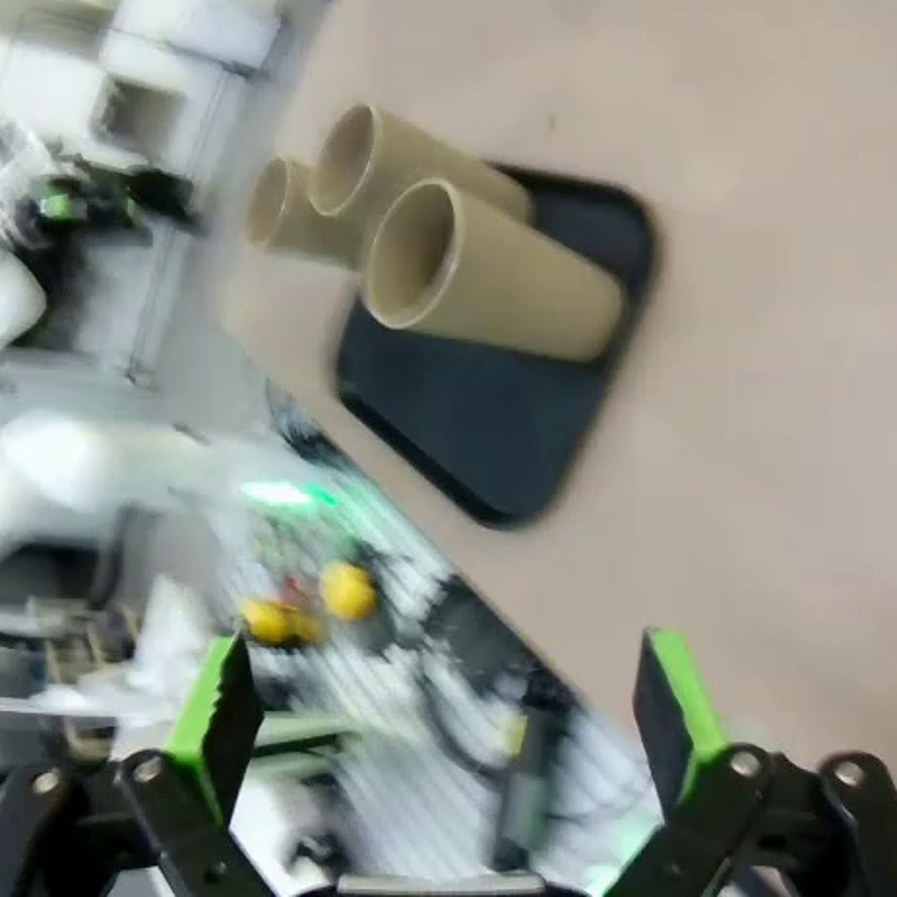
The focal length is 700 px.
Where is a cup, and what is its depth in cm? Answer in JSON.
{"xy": [456, 268], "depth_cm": 35.0}
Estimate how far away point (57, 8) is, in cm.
301.8
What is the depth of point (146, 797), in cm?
8.6
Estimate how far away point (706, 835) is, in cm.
7.8
